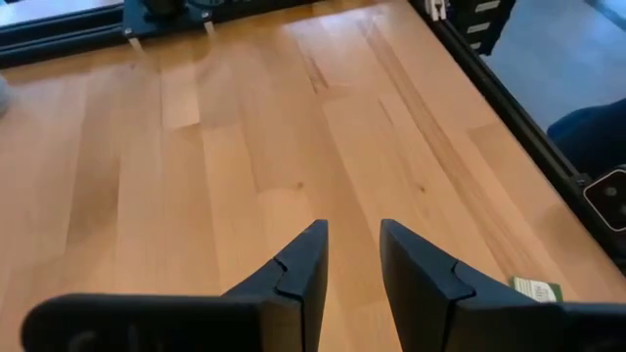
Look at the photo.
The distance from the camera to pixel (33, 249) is 299 mm.
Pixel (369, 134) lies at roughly 352 mm from the camera.
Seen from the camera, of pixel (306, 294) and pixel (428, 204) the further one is pixel (428, 204).
